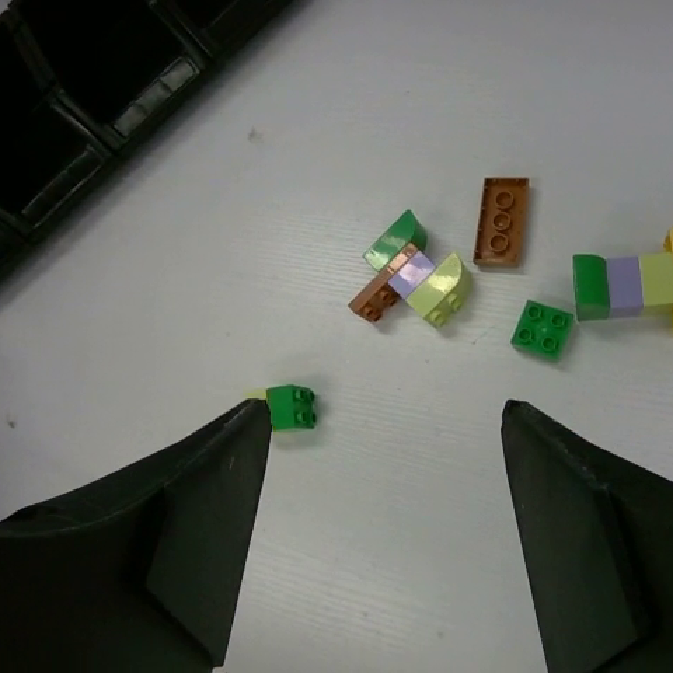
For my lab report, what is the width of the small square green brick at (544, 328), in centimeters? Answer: It measures about 3.3 centimeters.
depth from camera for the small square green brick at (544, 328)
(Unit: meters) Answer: I'd say 0.355 meters.
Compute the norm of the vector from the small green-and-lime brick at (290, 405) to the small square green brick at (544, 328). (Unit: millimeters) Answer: About 182 millimeters.
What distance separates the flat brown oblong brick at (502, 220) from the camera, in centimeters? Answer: I'd estimate 38.9 centimeters.
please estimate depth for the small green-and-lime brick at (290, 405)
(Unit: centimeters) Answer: 39.2 centimeters from the camera.
